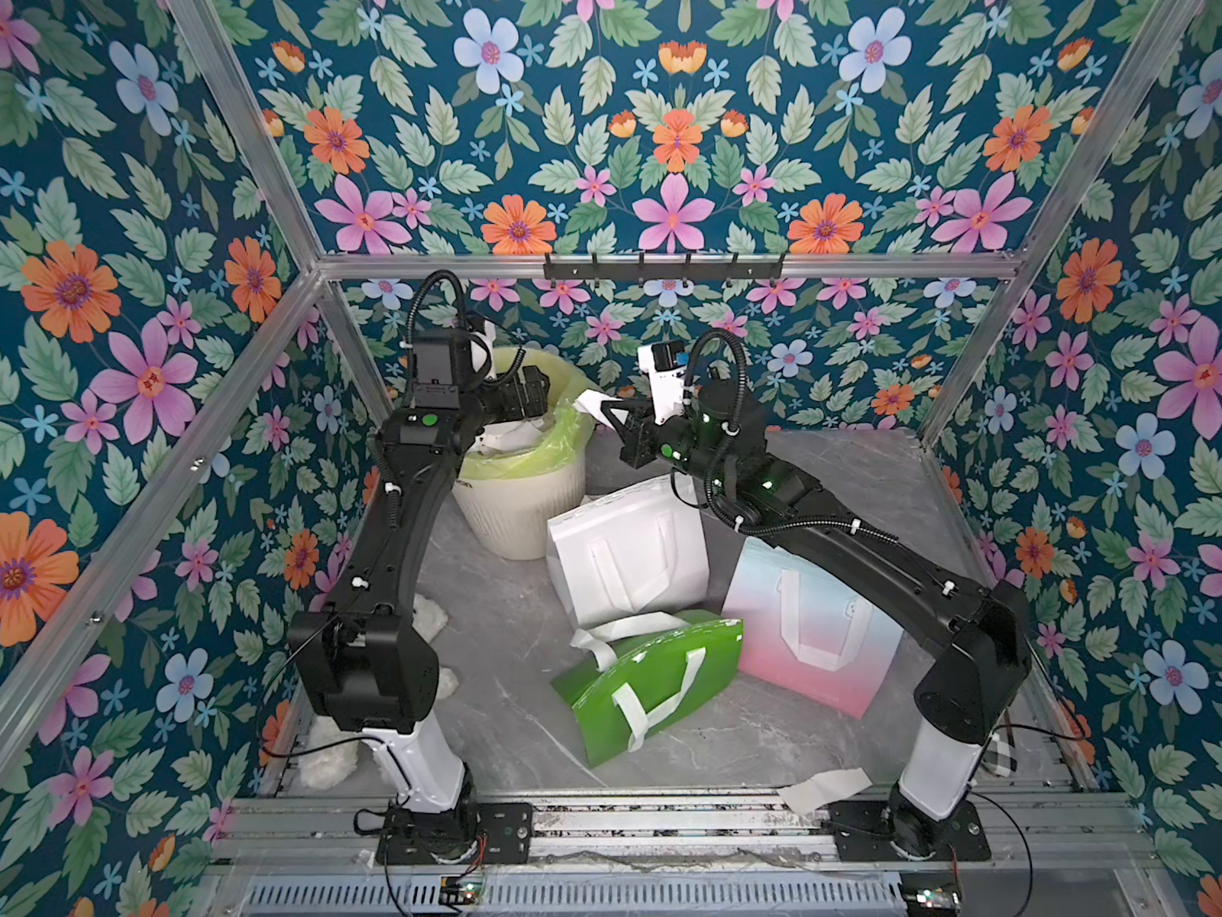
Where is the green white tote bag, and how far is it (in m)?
(639, 676), 0.683 m
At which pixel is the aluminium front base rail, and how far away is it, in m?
(595, 839), 0.764 m
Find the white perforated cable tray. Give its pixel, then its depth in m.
(498, 893), 0.714 m
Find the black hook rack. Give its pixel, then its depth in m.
(551, 271), 0.935 m
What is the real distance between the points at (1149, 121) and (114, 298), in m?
1.291
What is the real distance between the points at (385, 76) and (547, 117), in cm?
21.7
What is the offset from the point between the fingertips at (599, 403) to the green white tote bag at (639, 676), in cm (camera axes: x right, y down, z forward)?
5.2, 33.9, -3.9
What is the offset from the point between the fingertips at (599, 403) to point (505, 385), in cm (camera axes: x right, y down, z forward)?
-12.2, -2.4, 0.2
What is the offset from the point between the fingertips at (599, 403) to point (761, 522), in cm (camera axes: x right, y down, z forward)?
17.6, 14.3, -14.6
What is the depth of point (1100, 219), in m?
0.824
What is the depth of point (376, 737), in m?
0.522
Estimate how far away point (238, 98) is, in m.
0.754
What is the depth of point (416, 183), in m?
0.853
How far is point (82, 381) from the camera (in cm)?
57.4
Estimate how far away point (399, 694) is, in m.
0.472
